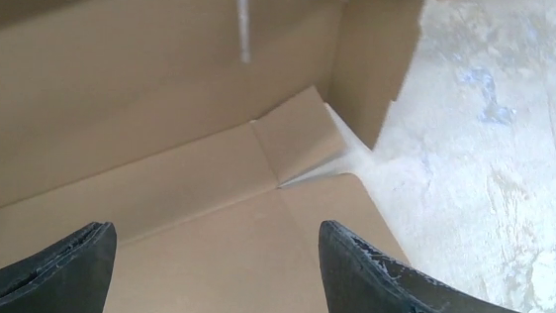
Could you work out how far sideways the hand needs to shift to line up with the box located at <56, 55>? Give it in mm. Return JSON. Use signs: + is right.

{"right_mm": -87}

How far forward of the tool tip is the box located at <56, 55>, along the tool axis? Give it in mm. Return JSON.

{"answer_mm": 110}

